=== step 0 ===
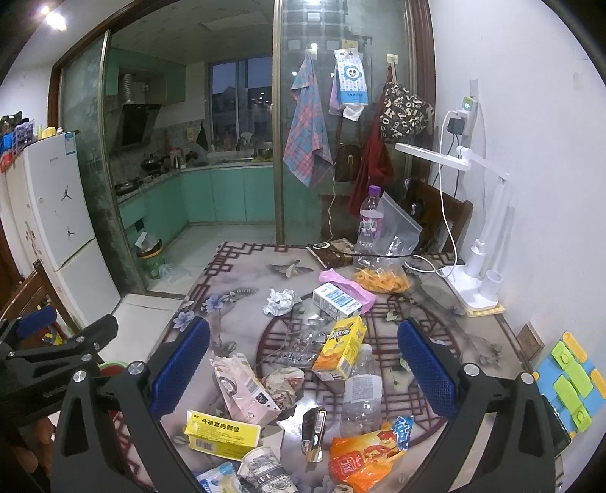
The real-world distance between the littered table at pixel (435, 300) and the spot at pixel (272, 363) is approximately 45.3 cm.
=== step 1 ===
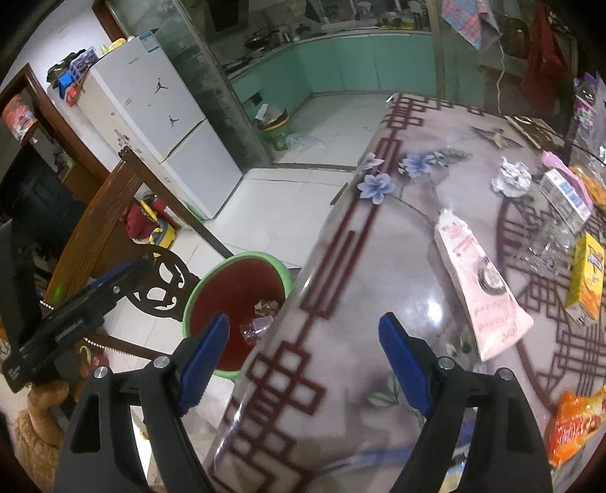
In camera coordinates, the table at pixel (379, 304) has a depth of 25.2 cm.
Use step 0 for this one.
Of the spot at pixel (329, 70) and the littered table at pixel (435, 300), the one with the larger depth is the spot at pixel (329, 70).
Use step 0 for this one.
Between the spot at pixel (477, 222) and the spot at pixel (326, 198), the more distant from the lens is the spot at pixel (326, 198).
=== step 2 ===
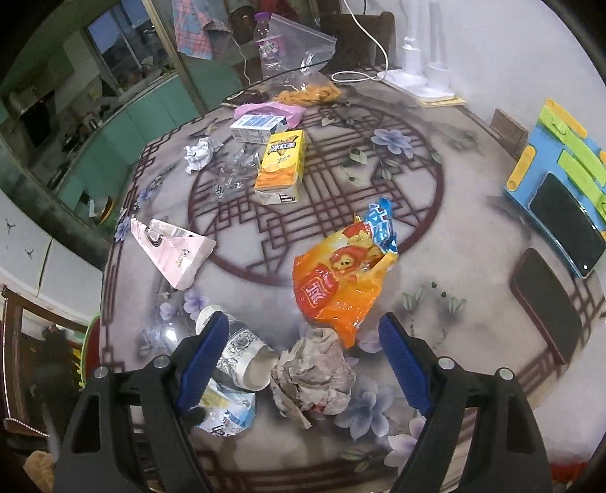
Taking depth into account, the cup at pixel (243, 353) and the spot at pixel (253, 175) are 28.4 cm apart.
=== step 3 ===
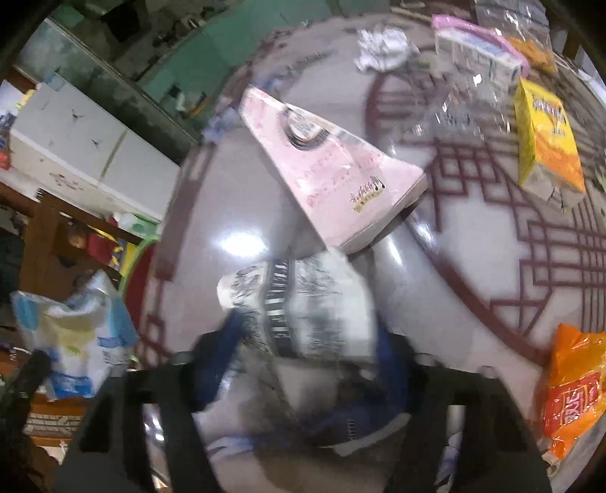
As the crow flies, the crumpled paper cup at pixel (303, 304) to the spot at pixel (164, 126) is 183.4 cm.
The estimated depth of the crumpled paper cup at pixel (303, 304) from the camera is 10.9 cm.
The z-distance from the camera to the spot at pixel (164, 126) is 128.8 cm.
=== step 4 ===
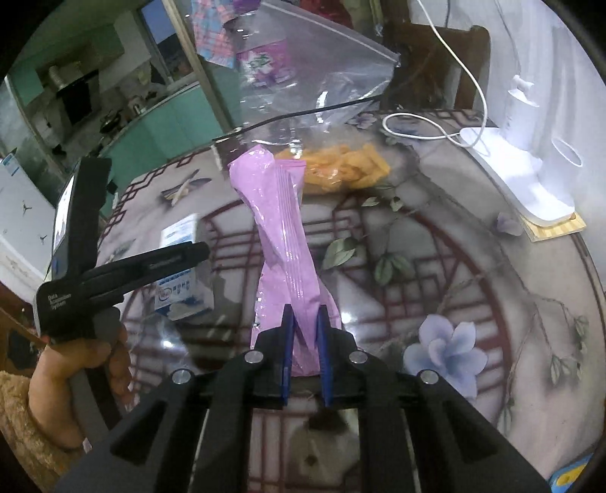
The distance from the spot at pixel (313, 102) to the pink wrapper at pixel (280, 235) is 18.9 cm.
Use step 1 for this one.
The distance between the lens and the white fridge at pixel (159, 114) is 100.0 cm.
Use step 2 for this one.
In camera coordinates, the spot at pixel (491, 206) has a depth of 25.6 cm.
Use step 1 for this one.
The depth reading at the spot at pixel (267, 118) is 161.7 cm.
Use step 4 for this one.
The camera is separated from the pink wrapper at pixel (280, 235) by 12.4 cm.
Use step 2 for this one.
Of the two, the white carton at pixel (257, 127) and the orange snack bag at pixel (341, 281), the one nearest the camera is the orange snack bag.
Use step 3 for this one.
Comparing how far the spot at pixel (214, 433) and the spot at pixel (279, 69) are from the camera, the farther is the spot at pixel (279, 69).
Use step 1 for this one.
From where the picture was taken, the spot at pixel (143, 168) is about 41.0 cm away.
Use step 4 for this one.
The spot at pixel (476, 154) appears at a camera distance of 23.7 cm.
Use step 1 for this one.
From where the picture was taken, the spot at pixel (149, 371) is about 6.5 cm away.
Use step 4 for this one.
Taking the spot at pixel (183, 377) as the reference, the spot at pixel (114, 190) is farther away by 145.2 cm.
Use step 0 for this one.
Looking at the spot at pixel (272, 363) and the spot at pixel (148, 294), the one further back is the spot at pixel (148, 294).
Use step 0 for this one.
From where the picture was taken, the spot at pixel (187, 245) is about 237.5 cm away.
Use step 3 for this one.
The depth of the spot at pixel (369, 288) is 14.6 cm.
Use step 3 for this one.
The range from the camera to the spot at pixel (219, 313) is 18.3 cm.
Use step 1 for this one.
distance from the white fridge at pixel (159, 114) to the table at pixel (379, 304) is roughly 150.7 cm
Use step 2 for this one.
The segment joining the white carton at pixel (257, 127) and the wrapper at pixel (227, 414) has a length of 44.1 cm.
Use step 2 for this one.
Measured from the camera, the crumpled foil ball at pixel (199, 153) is 38.2 cm away.
